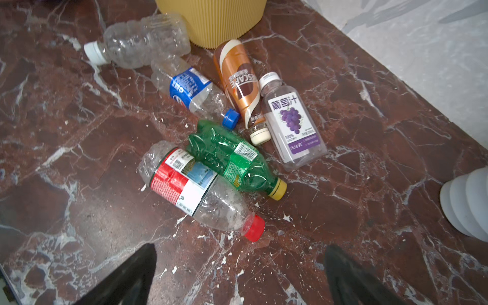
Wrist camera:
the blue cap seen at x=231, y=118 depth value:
27.5 cm
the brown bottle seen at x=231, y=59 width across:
5.2 cm
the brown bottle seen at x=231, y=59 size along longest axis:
16.3 cm
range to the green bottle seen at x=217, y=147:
24.8 cm
